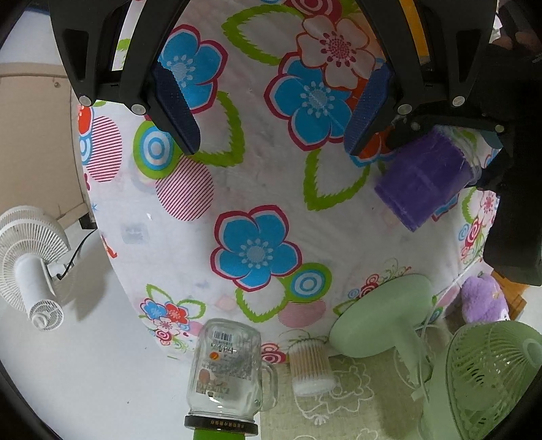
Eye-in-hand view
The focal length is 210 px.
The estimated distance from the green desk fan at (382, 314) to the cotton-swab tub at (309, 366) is 12 centimeters.
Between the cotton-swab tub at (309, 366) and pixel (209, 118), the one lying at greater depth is the cotton-swab tub at (309, 366).
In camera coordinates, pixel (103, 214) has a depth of 16 centimeters.
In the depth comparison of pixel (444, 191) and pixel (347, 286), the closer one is pixel (444, 191).
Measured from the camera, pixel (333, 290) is 21 centimeters away.
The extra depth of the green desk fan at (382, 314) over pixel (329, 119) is 7 centimeters.
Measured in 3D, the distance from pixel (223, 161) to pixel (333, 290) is 18 centimeters.
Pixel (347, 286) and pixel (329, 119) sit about 17 centimeters from each other.
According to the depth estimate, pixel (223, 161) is 16 centimeters from the camera.
